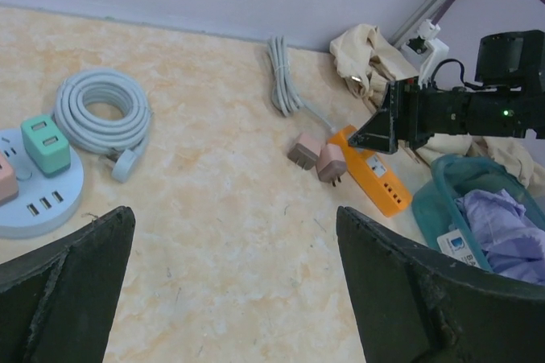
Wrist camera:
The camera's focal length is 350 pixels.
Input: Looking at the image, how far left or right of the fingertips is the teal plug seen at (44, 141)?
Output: 165 millimetres left.
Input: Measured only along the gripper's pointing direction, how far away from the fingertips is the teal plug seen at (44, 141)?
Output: 131 millimetres.
